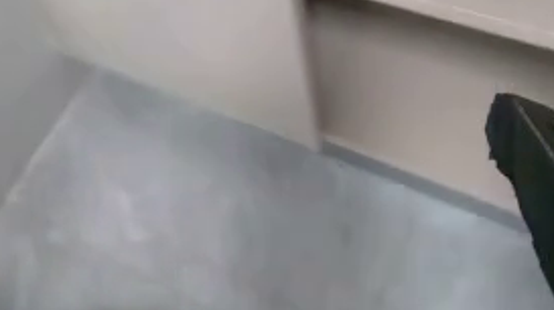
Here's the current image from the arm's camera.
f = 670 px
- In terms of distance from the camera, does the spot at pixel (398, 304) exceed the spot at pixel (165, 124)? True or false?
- False.
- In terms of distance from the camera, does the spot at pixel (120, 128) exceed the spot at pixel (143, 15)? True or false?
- True.
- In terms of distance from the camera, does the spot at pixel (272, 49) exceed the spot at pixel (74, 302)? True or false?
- False.
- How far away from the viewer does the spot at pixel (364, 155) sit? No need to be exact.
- 32 in.
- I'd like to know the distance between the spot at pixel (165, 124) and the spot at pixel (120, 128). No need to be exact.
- 3 in.
